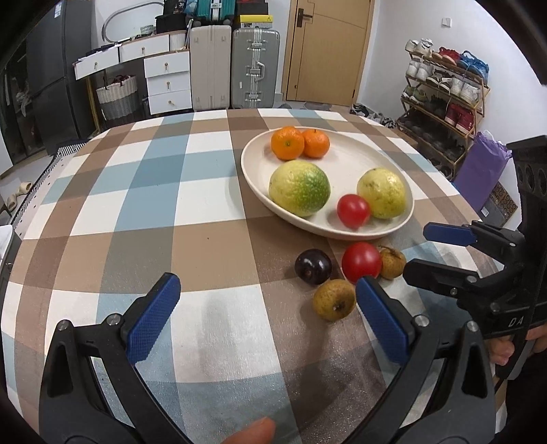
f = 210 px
Q1. Farther one, the surface at (238, 176) or the surface at (266, 120)? Use a full sentence.
A1. Comparing the surface at (238, 176) with the surface at (266, 120), the object at greater depth is the surface at (266, 120).

Q2. Determine whether the surface at (149, 113) or the surface at (166, 293) is closer to the camera. Use a full sentence.
A2. The surface at (149, 113) and the surface at (166, 293) differ in depth, and the closer of them is the surface at (166, 293).

Q3. What's the distance from my viewpoint to the surface at (117, 213) in millimeters? Use a full sentence.
A3. The photo places the surface at (117, 213) at a depth of 210 millimeters.

